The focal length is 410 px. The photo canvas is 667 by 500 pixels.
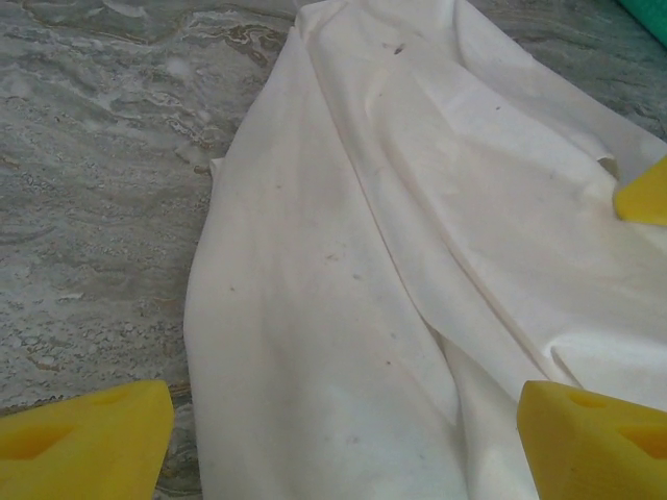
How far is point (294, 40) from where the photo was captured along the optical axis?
27.4 cm

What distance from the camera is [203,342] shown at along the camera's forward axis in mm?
174

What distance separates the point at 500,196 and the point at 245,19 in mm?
236

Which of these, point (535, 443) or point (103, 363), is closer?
point (535, 443)

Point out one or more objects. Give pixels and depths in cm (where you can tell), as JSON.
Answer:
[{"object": "cloth", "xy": [417, 208]}, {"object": "marbled tabletop", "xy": [94, 156], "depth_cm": 21.9}]

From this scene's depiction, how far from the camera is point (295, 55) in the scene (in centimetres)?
26.4

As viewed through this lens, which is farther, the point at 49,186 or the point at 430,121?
the point at 430,121

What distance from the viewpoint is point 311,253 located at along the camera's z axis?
0.191 m

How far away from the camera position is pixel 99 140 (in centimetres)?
22.6

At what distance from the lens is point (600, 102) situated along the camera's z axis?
0.374 meters

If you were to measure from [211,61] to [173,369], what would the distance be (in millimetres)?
210

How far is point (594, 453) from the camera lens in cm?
6.7

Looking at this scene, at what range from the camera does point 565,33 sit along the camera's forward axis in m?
0.432

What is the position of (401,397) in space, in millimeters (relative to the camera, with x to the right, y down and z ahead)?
(25, 59, 164)

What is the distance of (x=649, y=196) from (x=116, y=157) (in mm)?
284

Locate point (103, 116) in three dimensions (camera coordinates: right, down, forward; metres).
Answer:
(-0.136, -0.078, 0.235)

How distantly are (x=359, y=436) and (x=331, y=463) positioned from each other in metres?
0.014

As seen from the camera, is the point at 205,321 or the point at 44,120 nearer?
the point at 205,321
